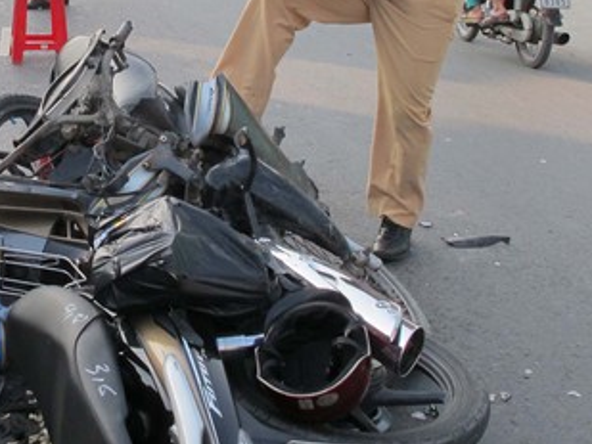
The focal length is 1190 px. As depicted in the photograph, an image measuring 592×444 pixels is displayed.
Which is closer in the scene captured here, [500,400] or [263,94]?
[500,400]

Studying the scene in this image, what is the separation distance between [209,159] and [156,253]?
0.79 m

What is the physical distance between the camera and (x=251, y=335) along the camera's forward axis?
272 centimetres

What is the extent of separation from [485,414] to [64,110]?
1526 mm

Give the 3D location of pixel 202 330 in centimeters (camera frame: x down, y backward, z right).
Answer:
(25, -272, -21)

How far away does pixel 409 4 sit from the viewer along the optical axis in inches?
175

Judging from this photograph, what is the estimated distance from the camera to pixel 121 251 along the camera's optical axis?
8.71 feet

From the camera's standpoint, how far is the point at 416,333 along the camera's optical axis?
283 centimetres

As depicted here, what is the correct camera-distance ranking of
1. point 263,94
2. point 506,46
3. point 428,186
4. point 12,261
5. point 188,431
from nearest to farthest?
point 188,431 → point 12,261 → point 263,94 → point 428,186 → point 506,46

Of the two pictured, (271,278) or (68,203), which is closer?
(271,278)

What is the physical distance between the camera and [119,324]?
2.66 metres

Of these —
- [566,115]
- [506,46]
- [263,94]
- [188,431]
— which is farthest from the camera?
[506,46]

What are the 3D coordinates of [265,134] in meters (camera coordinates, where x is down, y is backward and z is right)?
(-0.27, -3.63, -0.09)

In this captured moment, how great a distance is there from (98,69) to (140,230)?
41.0 inches

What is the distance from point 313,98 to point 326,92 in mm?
229

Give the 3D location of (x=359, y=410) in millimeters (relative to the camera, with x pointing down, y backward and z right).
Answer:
(439, -2858, 144)

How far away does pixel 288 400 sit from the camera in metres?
2.59

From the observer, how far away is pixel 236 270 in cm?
267

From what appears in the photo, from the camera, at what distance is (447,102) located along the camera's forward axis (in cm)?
773

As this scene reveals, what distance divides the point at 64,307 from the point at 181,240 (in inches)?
11.8

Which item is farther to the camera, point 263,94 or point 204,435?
point 263,94

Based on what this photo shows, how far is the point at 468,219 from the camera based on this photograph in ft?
17.3

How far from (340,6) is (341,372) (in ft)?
7.36
